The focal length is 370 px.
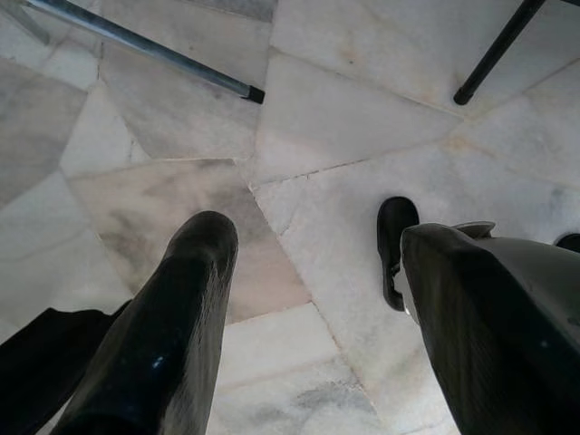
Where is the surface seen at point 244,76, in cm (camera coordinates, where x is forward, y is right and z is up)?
(64.3, -8.8, 25.0)

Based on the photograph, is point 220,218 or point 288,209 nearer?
point 220,218

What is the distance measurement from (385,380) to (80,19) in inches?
27.21

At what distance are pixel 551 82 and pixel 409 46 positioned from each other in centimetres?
22.6

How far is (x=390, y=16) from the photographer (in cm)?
60.5

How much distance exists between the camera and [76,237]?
73.3 cm

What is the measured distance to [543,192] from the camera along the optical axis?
1.958 feet

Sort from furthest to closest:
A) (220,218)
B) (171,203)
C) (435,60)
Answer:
1. (171,203)
2. (435,60)
3. (220,218)

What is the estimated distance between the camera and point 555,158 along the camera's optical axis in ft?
1.933

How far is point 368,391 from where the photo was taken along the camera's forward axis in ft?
2.168

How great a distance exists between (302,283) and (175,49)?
1.562ft

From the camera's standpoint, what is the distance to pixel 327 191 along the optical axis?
2.105 ft

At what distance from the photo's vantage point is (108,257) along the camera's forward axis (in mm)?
726

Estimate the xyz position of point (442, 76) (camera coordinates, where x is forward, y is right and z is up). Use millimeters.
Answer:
(602, 241, 234)

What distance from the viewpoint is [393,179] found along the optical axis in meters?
0.626

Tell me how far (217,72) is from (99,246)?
0.416 m

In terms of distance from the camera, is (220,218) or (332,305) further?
(332,305)

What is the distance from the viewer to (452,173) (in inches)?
24.14

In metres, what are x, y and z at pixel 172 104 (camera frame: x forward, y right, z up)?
(0.668, -0.222, 0.209)

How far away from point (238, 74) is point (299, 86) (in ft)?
0.359

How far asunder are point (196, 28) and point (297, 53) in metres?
0.188

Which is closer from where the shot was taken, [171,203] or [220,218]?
[220,218]

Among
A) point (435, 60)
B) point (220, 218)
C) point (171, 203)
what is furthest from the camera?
point (171, 203)
